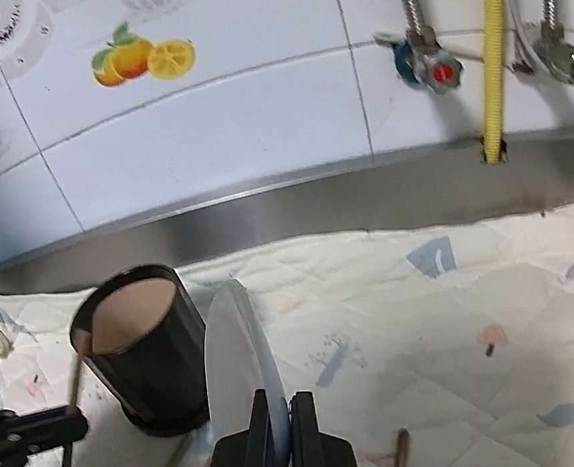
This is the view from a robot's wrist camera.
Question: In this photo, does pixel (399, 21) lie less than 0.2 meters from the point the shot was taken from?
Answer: nope

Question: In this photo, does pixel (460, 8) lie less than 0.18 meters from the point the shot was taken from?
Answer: nope

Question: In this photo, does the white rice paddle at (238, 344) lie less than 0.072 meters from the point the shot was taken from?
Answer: nope

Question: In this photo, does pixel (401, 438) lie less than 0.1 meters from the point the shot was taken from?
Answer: nope

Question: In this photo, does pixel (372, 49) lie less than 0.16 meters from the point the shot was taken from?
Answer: nope

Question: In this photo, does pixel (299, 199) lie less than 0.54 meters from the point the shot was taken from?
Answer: yep

